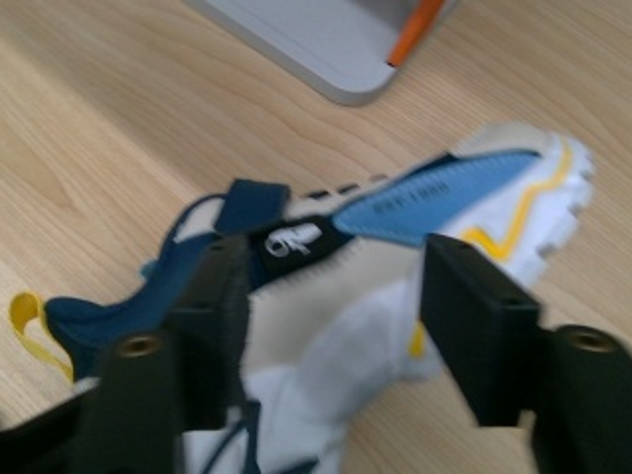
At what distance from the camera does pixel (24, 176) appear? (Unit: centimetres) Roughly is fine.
21 cm.

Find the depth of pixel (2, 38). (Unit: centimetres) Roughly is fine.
23 cm.

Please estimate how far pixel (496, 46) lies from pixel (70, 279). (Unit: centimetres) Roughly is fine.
27 cm.

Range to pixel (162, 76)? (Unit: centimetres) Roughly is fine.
23 cm.

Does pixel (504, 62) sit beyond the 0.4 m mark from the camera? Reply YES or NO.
NO.

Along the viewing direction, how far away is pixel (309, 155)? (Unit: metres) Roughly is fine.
0.23 m.

